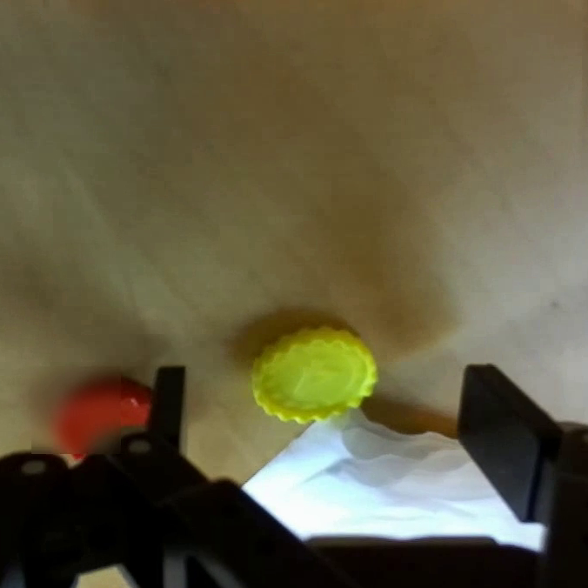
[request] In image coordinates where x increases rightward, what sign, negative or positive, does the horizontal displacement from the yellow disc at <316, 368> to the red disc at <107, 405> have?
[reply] Negative.
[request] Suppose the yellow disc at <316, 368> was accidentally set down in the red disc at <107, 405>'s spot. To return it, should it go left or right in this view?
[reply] Right.
